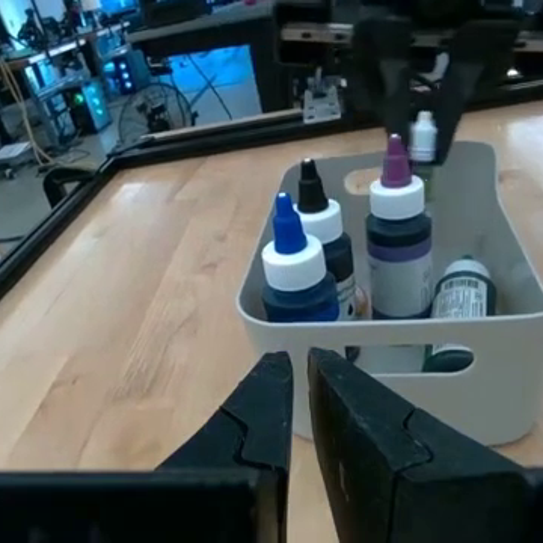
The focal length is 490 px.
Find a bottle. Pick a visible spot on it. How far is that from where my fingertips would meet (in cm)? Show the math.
Where the fingertips would meet: pixel (293, 362), depth ≈ 11.0 cm
Bottle: pixel (423, 134), depth ≈ 25.7 cm
Forward = object depth − fingertip depth = 25.7 − 11.0 = 14.7 cm
Right of the fingertips ≈ 8.2 cm
Down from the fingertips ≈ -9.4 cm
Distance = √(forward² + right² + down²) = √(14.7² + 8.2² + (-9.4)²) = 19.3 cm
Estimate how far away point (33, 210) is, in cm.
314.2
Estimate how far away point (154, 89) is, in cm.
339.2
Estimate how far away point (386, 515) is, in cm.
6.2
